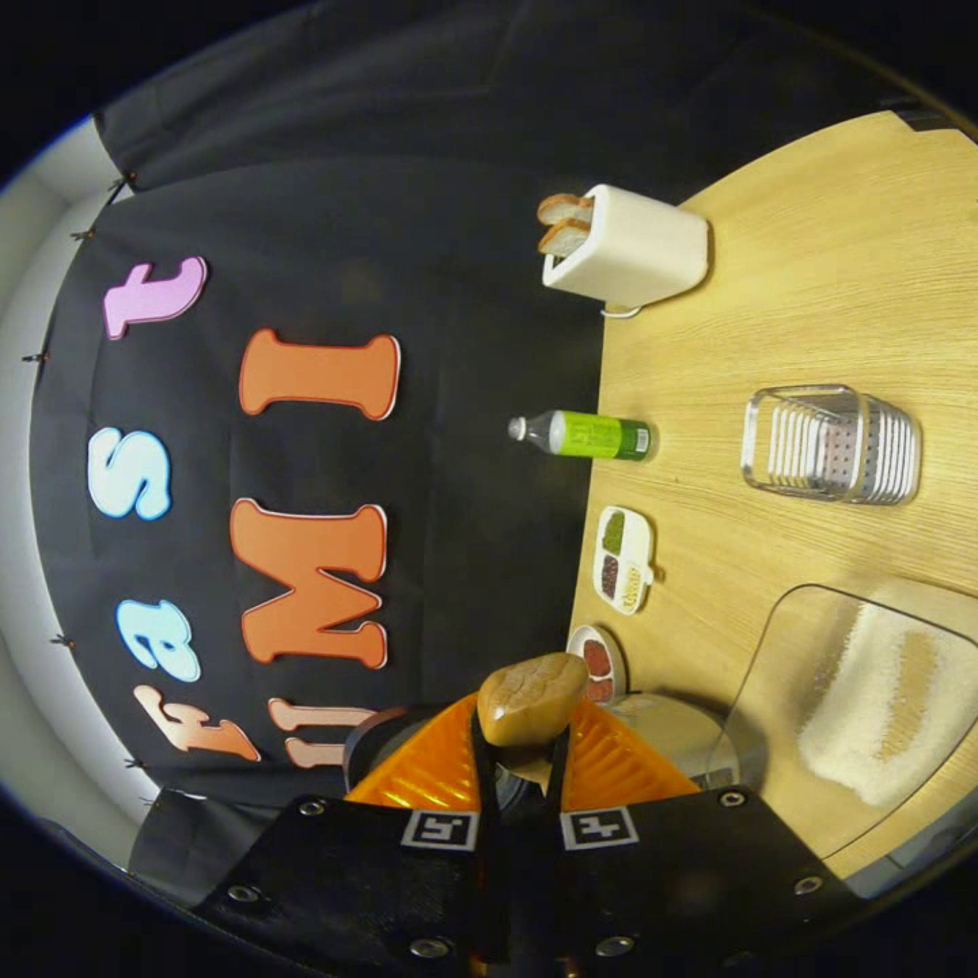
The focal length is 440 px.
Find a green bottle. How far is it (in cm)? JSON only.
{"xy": [568, 432], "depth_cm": 55.0}
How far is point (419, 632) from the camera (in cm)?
82.4
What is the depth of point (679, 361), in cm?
53.0
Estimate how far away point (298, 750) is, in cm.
82.6
